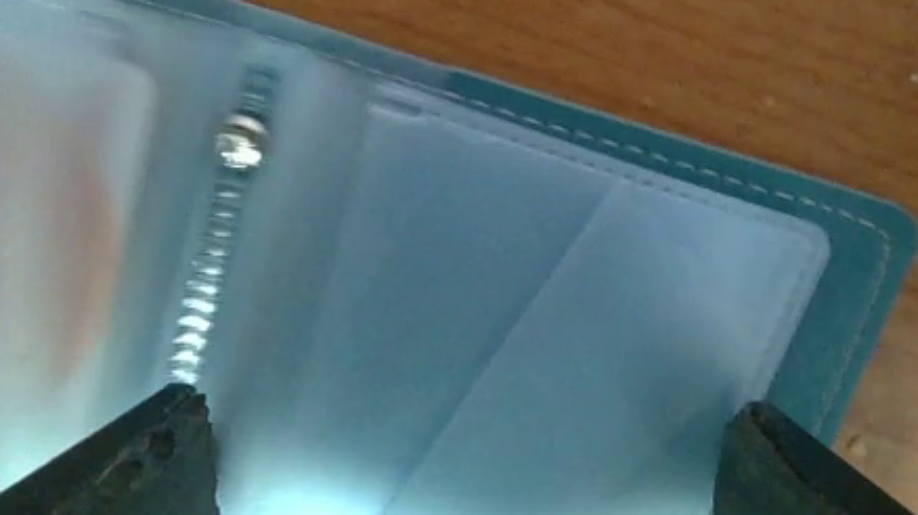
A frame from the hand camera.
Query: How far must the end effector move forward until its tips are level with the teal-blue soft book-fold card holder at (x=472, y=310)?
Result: 7 millimetres
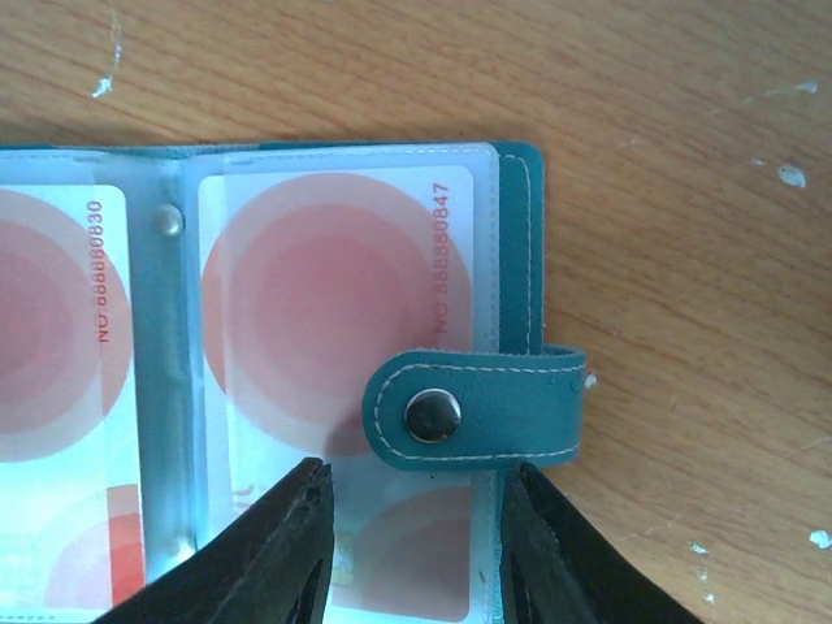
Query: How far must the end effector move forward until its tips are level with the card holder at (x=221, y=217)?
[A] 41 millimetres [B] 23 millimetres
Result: [B] 23 millimetres
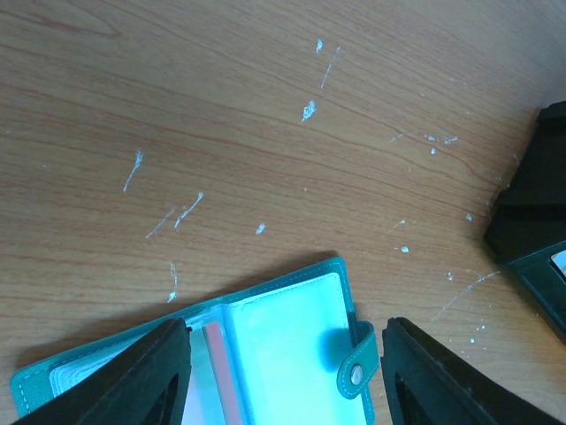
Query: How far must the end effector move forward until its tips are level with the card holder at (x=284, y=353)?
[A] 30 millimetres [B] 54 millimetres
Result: [B] 54 millimetres
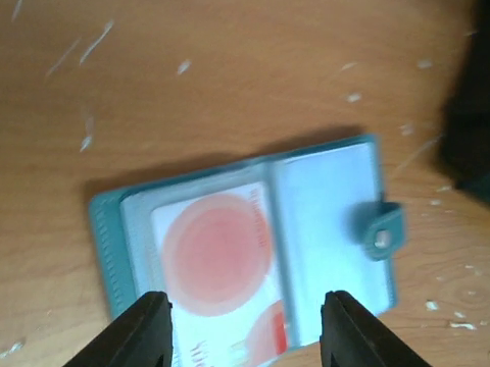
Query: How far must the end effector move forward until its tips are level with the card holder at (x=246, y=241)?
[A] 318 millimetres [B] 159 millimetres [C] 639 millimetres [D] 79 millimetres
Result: [D] 79 millimetres
